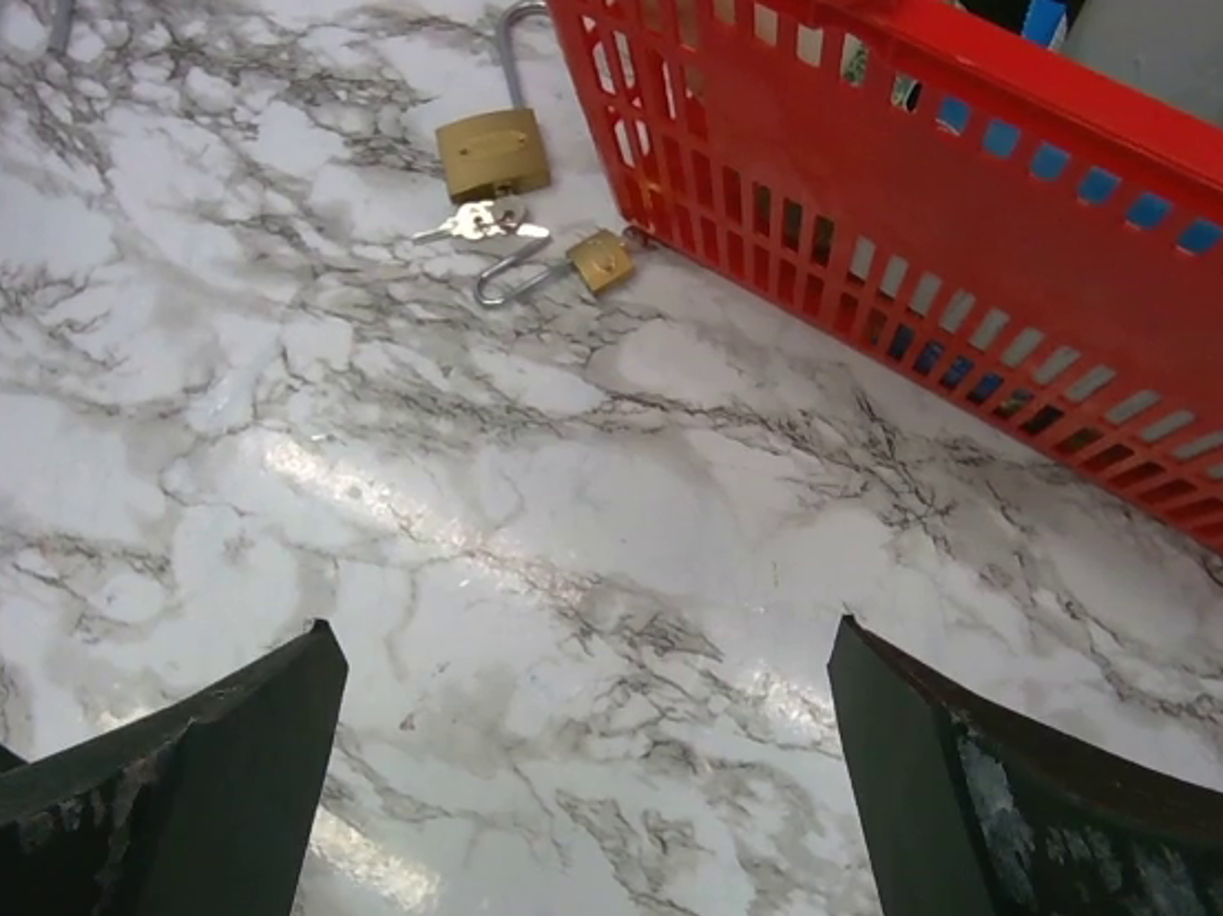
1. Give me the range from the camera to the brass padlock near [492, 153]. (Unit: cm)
47.5 cm from the camera.
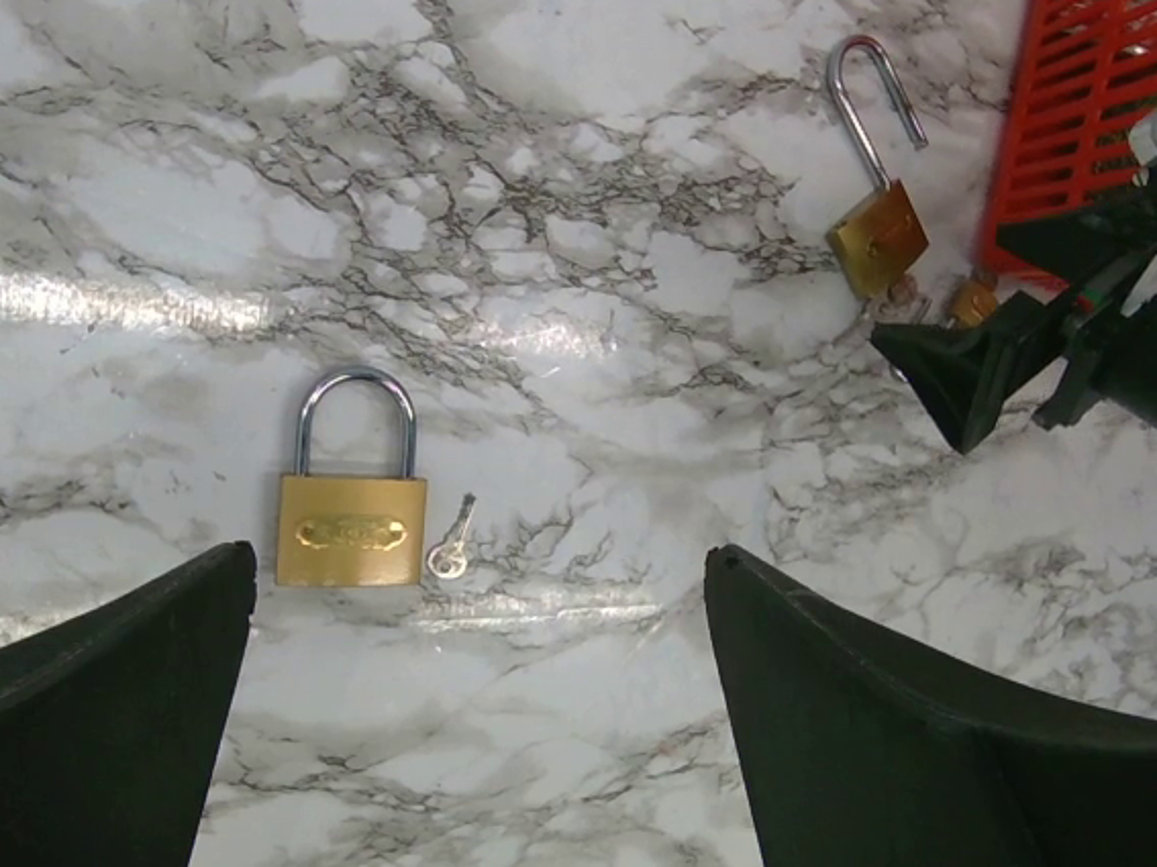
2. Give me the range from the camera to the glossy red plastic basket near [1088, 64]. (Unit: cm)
43.8 cm from the camera.
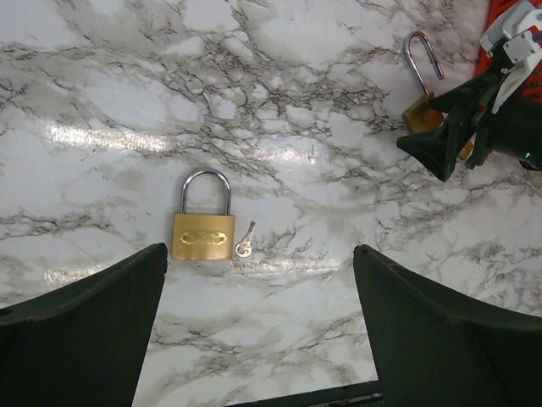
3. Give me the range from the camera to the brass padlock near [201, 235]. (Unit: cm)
35.6 cm from the camera.
